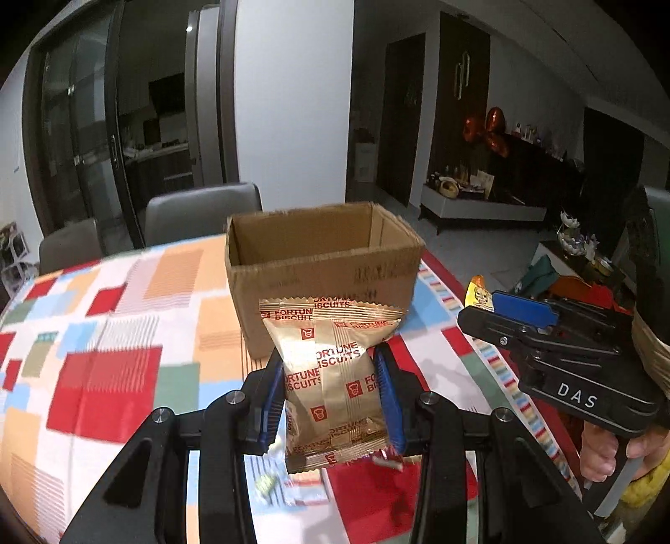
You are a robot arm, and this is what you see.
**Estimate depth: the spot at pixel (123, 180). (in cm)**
The spot at pixel (123, 180) sits about 105.3cm away.

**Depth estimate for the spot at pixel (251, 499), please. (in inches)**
Looks like 7.4in.

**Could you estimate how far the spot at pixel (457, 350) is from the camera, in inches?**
I'd say 14.1in.

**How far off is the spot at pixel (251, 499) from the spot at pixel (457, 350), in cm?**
34.7cm or so.

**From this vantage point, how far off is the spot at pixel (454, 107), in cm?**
Approximately 182.3cm.

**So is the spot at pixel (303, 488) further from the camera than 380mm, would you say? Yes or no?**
no

